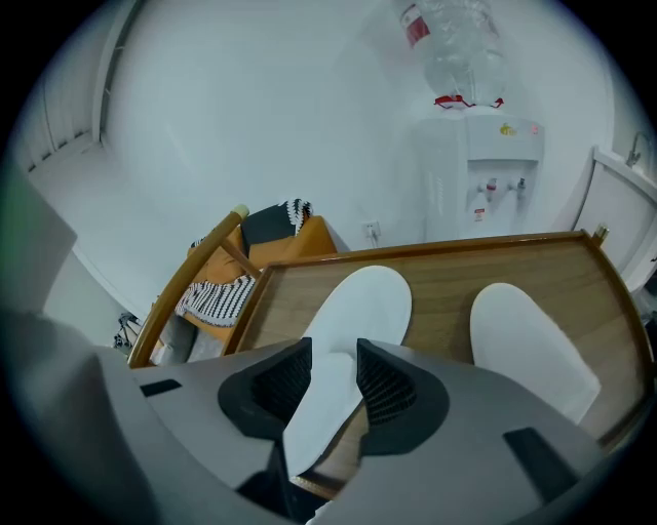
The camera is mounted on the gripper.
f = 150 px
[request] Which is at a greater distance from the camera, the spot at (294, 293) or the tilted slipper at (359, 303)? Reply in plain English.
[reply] As for the spot at (294, 293) and the tilted slipper at (359, 303), the farther away is the spot at (294, 293).
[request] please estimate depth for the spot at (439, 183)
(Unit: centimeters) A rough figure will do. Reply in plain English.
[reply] Seen from the camera, the spot at (439, 183) lies at a depth of 40 cm.
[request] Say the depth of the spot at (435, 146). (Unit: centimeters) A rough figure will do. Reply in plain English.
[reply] The spot at (435, 146) lies at roughly 33 cm from the camera.
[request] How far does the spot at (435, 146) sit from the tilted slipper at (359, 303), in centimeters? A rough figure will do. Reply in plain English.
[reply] Measured point to point, the tilted slipper at (359, 303) and the spot at (435, 146) are 50 cm apart.
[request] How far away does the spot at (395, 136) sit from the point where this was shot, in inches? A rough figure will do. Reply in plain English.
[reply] The depth of the spot at (395, 136) is 18 in.
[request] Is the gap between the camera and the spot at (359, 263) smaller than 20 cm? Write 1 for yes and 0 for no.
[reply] 0
